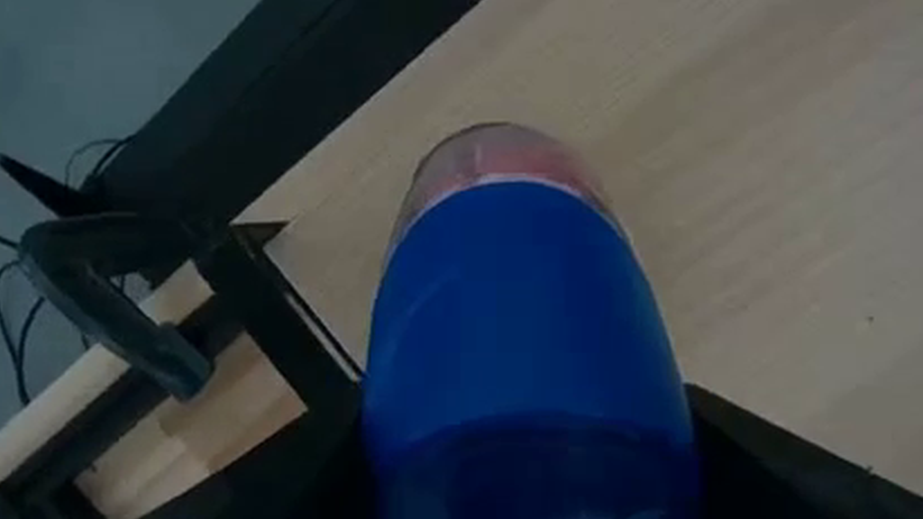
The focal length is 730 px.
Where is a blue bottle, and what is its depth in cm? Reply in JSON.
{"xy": [528, 432], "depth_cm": 7.9}
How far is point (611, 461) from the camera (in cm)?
8.0
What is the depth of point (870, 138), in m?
0.16
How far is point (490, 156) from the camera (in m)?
0.12
